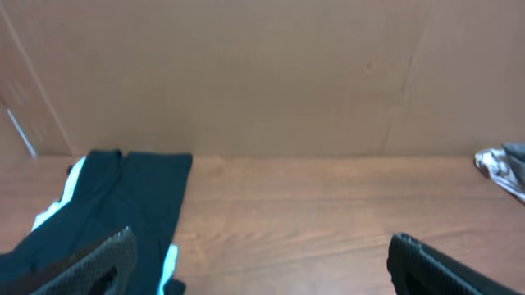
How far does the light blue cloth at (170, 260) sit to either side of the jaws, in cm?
14.8 left
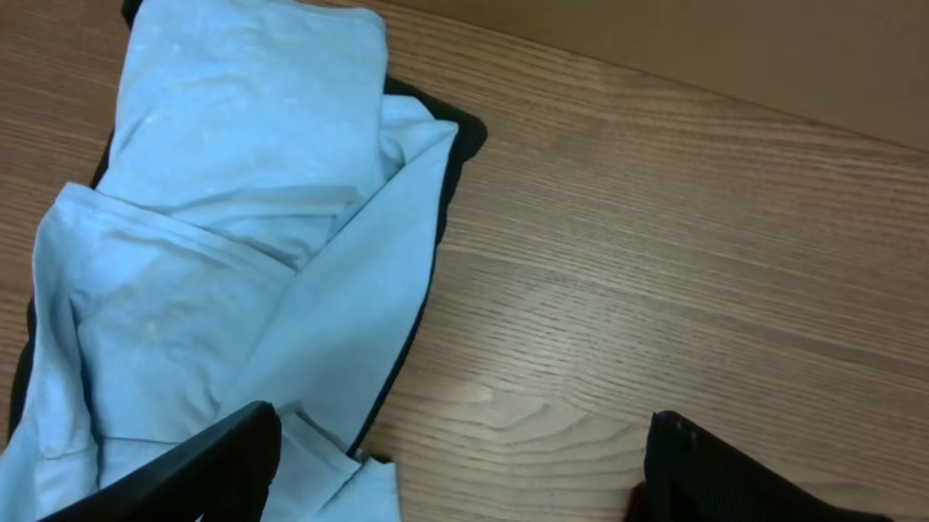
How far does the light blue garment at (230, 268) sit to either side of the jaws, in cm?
14.4 left
